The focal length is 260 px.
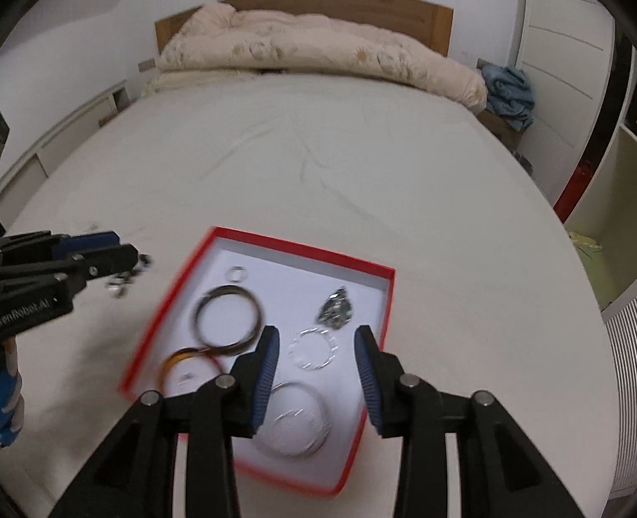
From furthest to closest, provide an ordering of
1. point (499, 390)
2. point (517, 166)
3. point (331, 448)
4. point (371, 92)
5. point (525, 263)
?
point (371, 92)
point (517, 166)
point (525, 263)
point (499, 390)
point (331, 448)

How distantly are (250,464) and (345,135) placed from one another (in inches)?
22.60

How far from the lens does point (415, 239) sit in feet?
1.059

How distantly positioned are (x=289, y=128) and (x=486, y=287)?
0.500 metres

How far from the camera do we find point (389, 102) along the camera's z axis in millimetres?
705

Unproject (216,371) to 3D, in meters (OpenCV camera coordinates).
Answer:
(-0.096, 0.104, 0.211)

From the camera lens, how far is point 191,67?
913 mm

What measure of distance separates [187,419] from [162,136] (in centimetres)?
73.6

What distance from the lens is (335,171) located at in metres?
0.416

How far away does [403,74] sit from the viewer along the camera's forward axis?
0.822 m

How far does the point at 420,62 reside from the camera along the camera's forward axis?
0.776m

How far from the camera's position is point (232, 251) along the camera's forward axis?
29.7 cm

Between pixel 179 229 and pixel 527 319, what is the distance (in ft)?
1.614

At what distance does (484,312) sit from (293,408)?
0.778 ft

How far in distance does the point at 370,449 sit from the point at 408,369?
8.4 cm

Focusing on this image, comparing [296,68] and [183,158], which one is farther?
[296,68]

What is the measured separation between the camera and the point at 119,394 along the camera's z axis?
0.599ft

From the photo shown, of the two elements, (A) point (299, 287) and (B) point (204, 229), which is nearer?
(A) point (299, 287)

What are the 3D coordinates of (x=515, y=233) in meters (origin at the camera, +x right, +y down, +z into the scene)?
(0.339, -0.047, 0.346)

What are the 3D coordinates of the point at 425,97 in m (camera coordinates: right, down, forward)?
(0.412, -0.623, 0.788)

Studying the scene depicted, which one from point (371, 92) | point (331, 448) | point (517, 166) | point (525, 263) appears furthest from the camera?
point (371, 92)

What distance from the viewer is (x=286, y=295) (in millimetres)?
263

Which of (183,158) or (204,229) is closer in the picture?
(204,229)
